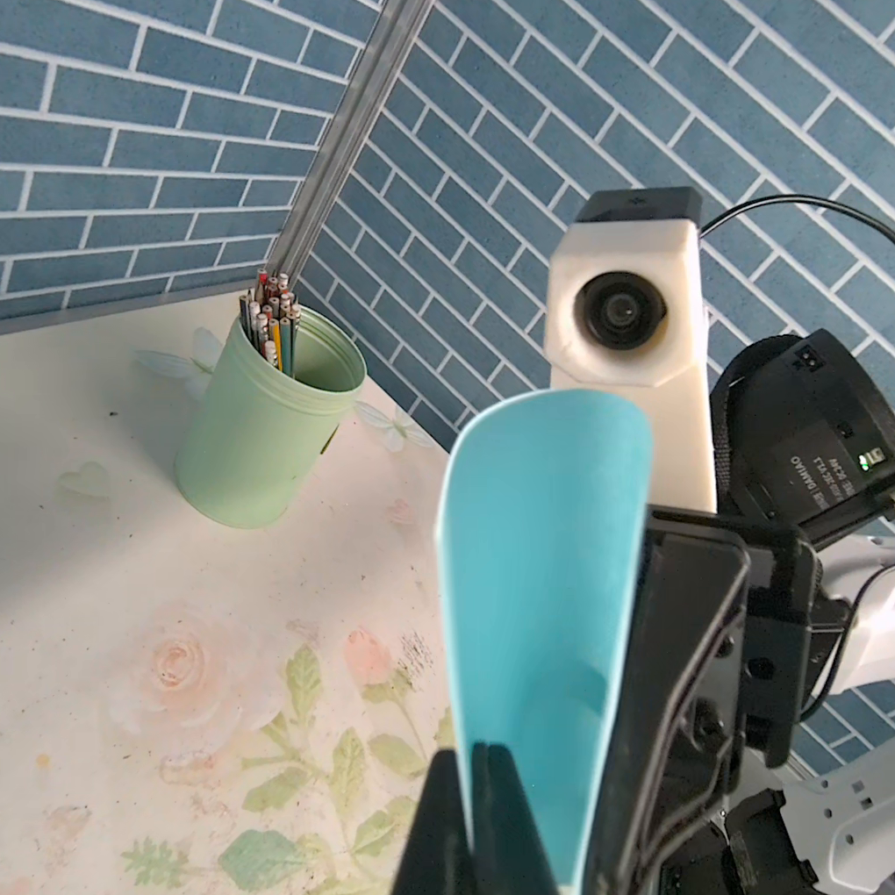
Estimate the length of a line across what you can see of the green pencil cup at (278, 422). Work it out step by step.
True span ≈ 9.8 cm
Opposite edges: (206, 391), (327, 443)
Span in pixels = √((327 − 206)² + (443 − 391)²) = 132 px
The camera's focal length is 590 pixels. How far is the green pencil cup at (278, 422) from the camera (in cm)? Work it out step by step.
Distance from the camera = focal length × true span / span in pixels = 590 × 9.8 / 132 = 43.8 cm
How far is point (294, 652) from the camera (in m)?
0.46
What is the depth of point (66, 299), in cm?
56.3
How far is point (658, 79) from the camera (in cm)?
59.1
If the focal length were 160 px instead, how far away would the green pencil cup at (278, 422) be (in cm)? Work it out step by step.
Distance from the camera = focal length × true span / span in pixels = 160 × 9.8 / 132 = 11.9 cm
